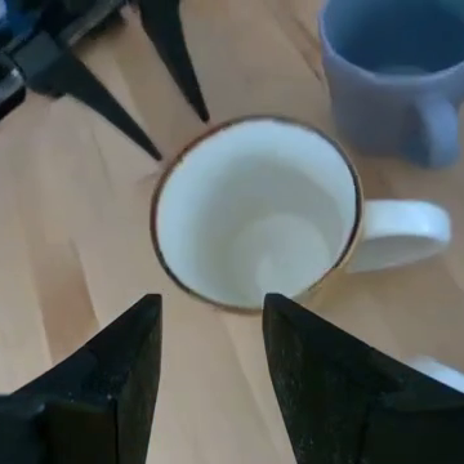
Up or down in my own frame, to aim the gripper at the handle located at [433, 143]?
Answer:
up
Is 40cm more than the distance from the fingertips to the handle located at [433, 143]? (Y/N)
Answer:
Y
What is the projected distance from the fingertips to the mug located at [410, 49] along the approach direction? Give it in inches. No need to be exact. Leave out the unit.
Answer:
7
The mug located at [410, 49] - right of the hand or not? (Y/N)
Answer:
Y
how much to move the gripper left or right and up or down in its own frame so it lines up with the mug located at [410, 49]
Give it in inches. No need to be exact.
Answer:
right by 5, up by 3
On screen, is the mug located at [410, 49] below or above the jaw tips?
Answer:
above
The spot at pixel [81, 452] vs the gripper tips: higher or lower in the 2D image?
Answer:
lower
